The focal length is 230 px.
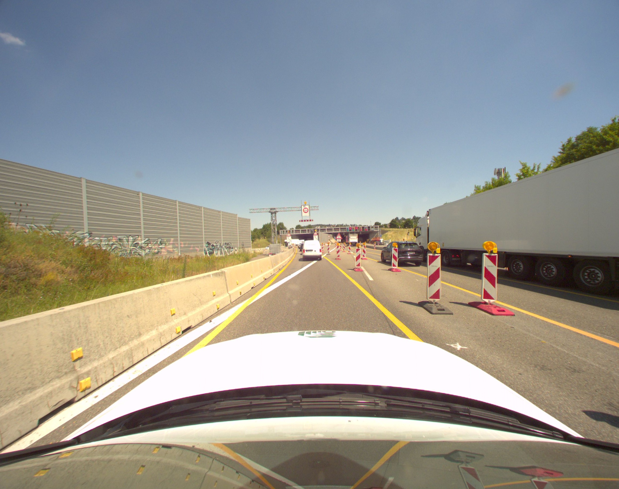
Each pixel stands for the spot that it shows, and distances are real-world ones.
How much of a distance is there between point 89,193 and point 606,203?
934 inches

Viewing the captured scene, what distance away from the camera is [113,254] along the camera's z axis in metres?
10.5

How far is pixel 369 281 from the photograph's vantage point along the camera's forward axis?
29.8 feet

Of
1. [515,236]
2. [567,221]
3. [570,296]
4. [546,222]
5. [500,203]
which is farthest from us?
[500,203]

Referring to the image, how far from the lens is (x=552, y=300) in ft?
19.5

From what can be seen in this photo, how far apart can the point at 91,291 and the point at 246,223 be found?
99.3 ft

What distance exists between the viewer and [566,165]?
7485 millimetres

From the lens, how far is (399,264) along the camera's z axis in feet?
41.5

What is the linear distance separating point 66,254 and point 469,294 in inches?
507

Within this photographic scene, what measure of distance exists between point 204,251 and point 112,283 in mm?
19269

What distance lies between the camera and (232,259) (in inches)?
785

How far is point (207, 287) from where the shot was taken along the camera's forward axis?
5.19 metres

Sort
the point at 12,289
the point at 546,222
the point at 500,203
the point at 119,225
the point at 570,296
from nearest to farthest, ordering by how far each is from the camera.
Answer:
the point at 12,289 < the point at 570,296 < the point at 546,222 < the point at 500,203 < the point at 119,225

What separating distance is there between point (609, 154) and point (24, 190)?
912 inches

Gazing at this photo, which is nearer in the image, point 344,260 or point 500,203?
point 500,203

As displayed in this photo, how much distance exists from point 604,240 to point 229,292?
1048 centimetres

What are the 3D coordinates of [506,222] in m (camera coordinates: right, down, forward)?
(8.30, -0.87, 9.99)

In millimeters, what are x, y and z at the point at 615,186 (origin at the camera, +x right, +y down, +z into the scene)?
(8092, -1513, 6215)

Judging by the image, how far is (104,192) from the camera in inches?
607

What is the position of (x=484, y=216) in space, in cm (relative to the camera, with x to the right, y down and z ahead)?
(838, -128, 1139)

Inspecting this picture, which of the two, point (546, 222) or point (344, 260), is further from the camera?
point (344, 260)

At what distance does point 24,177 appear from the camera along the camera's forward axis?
37.9ft

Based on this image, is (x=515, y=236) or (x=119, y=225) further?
(x=119, y=225)
